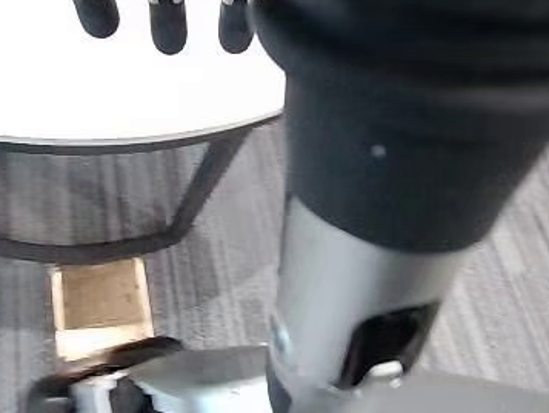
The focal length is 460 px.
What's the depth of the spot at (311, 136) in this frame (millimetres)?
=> 69 millimetres
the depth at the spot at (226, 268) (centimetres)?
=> 70.3 centimetres
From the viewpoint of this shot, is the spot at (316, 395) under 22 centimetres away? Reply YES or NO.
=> YES
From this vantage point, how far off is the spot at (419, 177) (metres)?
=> 0.068 metres
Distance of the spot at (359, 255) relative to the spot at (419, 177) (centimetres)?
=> 1.8 centimetres
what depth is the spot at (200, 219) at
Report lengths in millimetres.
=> 714 millimetres
